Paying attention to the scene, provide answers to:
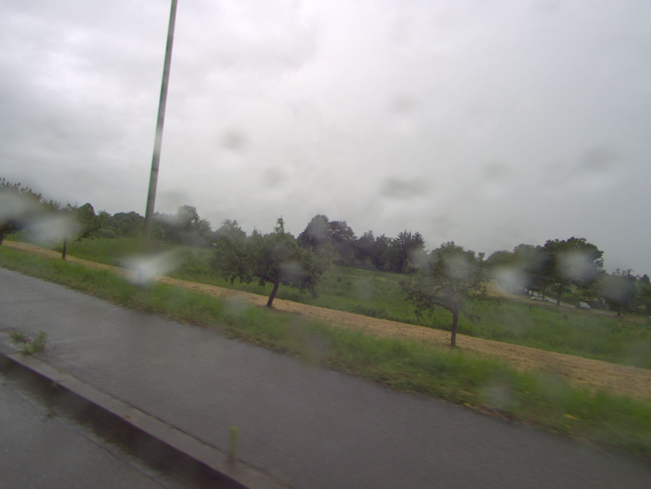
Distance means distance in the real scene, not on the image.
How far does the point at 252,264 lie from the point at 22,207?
29548 mm

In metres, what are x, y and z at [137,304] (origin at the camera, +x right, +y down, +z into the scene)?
(-3.19, 0.98, 6.81)

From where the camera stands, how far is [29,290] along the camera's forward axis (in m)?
7.24

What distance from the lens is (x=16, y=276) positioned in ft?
27.9

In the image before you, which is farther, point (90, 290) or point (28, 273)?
point (28, 273)

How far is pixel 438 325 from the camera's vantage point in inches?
1112

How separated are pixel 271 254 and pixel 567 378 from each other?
13661 mm

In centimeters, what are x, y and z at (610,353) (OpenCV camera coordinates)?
(1820, 672, 2539)

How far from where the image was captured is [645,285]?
77.0m

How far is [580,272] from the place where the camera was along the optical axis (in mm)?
69153

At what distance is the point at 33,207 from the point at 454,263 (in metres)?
40.1

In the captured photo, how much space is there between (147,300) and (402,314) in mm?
25796

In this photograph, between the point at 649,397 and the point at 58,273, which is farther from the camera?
the point at 649,397

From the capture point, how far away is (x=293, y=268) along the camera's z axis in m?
20.5

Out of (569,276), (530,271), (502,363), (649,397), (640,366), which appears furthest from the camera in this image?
(530,271)

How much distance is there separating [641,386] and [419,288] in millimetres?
8657

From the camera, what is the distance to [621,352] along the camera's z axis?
24.5 meters

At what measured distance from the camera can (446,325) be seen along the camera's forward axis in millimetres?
27857

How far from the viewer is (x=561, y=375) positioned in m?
14.3

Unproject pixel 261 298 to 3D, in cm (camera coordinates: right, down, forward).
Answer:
(-482, 394, 3017)

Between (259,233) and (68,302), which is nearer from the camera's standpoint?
(68,302)

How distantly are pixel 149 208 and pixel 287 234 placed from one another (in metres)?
15.6

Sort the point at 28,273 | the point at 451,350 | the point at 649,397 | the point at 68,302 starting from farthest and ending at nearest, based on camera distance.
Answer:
1. the point at 451,350
2. the point at 649,397
3. the point at 28,273
4. the point at 68,302
